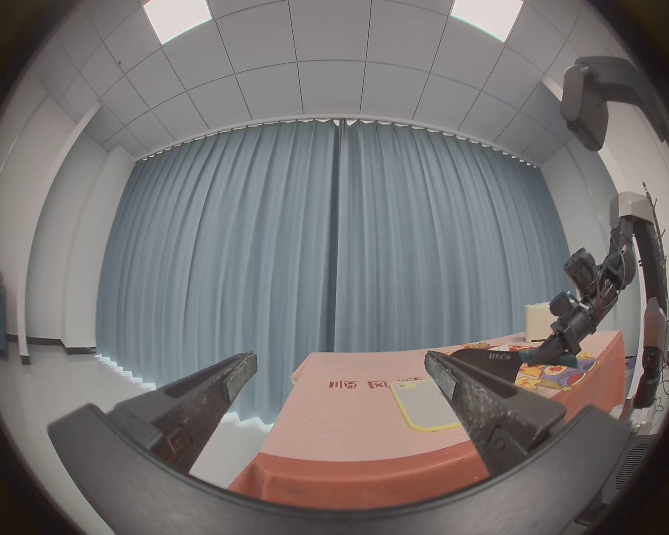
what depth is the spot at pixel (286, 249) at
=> 131 cm
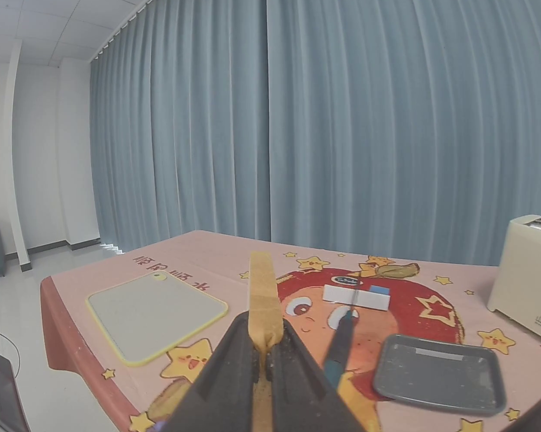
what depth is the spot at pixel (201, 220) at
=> 163 cm
